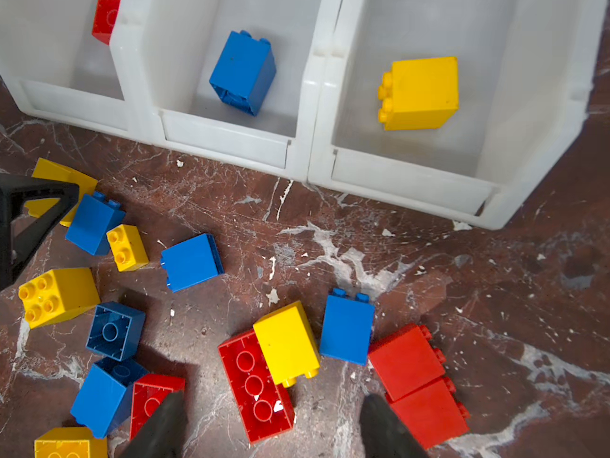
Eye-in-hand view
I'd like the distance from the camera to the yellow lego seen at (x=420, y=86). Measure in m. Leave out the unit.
0.200
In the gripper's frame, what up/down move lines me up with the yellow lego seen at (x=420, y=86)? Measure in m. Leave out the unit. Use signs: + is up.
+0.070
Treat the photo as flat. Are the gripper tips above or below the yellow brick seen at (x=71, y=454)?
above
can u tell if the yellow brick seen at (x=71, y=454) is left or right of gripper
left
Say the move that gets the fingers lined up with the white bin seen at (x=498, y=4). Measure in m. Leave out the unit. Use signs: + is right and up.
+0.160, +0.117
